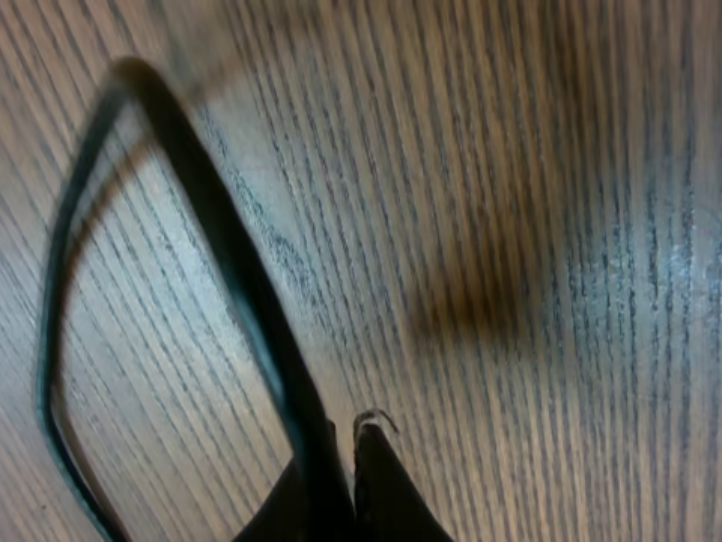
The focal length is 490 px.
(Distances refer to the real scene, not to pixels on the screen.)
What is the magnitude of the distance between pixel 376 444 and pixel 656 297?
62mm

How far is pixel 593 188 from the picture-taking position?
91mm

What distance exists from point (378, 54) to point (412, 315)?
54mm

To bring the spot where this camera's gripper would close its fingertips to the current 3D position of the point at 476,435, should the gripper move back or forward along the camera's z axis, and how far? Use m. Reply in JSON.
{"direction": "forward", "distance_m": 0.024}

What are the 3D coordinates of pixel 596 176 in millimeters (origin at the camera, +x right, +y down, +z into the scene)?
(43, -17, 90)

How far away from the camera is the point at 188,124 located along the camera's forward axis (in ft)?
0.34

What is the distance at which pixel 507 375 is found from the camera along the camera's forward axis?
0.11 m

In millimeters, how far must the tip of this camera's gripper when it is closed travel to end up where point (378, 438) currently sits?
14

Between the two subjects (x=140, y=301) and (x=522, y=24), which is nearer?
(x=522, y=24)

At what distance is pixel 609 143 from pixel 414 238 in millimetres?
40

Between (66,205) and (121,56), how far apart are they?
0.133 feet

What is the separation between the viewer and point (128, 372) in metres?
0.14

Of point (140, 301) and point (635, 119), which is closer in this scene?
point (635, 119)

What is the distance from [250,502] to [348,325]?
7.3 cm

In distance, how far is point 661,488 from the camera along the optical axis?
0.11 metres

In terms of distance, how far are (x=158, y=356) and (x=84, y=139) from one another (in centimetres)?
5.8

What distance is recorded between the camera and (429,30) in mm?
86

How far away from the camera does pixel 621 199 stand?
3.57 inches

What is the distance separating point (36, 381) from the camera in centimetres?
14.7

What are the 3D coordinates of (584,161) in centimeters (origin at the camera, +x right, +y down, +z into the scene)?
(4.1, -2.0, 9.0)

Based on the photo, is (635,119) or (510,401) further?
(510,401)

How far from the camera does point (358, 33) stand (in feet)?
0.29

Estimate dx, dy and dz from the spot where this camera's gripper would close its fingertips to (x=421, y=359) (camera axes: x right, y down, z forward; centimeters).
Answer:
(1.7, -1.4, 1.8)

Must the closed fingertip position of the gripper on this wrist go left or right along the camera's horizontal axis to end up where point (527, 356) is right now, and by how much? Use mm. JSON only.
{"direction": "right", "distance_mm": 39}

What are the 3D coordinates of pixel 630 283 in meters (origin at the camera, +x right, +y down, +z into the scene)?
(0.053, 0.003, 0.096)
